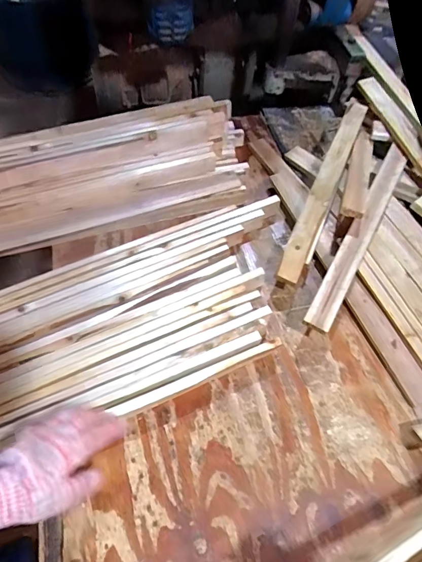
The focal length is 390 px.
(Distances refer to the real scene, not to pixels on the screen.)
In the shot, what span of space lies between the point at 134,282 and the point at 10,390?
232 millimetres

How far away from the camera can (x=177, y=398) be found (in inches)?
22.56

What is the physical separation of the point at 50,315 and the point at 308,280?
43.2 cm

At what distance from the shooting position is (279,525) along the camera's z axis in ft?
1.606

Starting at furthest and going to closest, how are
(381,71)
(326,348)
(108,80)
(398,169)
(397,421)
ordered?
(108,80) > (381,71) > (398,169) > (326,348) > (397,421)

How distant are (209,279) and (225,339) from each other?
0.110 metres

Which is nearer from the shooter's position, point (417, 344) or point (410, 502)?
point (410, 502)

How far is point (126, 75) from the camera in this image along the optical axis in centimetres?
115.1

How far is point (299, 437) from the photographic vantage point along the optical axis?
547 mm

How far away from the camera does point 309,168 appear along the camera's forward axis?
32.58 inches

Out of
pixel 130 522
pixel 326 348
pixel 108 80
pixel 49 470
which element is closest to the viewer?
pixel 49 470

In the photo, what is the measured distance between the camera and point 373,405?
0.574 meters

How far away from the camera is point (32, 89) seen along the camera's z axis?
79.60 inches

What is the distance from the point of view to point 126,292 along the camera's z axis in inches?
24.34

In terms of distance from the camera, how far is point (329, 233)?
2.356 feet

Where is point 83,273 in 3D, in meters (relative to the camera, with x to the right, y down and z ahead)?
(-0.209, -0.012, 0.633)

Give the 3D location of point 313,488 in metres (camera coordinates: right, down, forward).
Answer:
(0.137, 0.276, 0.515)

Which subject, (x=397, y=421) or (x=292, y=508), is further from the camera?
(x=397, y=421)

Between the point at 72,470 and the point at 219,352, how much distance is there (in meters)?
0.245

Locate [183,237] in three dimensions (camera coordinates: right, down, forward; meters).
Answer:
(-0.048, -0.077, 0.683)

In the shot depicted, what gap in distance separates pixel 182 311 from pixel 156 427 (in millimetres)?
172

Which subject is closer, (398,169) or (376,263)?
(376,263)

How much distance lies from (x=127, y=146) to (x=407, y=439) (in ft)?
2.158
